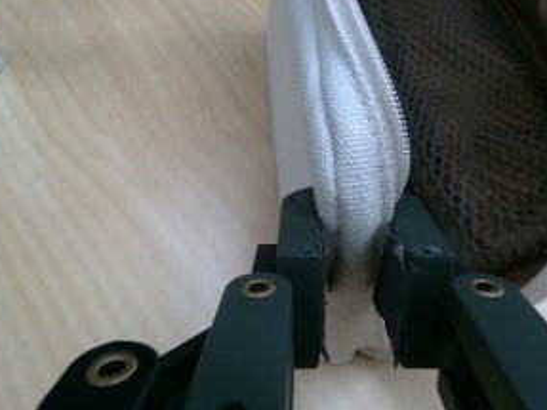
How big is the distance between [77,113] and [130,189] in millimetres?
52

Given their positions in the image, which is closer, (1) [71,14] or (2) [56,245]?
(2) [56,245]

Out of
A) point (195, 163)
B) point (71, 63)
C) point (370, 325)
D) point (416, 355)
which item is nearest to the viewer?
point (416, 355)

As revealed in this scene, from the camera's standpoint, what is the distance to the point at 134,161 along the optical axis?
191 mm

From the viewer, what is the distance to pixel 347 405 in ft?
0.466

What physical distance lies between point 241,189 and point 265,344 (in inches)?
5.27

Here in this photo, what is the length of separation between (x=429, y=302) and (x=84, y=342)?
11.9 cm

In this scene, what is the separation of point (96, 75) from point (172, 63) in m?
0.039

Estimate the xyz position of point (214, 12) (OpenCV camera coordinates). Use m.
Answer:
(-0.037, -0.123, 0.267)

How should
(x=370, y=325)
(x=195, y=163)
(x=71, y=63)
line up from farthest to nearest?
(x=71, y=63), (x=195, y=163), (x=370, y=325)

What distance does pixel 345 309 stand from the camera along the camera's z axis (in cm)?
9.7

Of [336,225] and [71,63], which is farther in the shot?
[71,63]

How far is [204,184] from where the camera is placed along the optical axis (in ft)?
0.619

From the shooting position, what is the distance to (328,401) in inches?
5.60

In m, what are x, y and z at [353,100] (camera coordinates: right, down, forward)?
(0.017, -0.022, 0.086)

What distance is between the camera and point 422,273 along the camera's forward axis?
7.3 centimetres

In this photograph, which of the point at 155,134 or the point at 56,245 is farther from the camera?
the point at 155,134

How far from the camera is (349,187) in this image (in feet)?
0.281

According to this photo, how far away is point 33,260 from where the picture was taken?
159 millimetres

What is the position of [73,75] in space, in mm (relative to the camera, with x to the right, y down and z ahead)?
(-100, -65, 217)

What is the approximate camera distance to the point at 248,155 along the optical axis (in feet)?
0.662

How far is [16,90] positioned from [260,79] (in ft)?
0.389

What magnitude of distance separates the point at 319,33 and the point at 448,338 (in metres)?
0.069
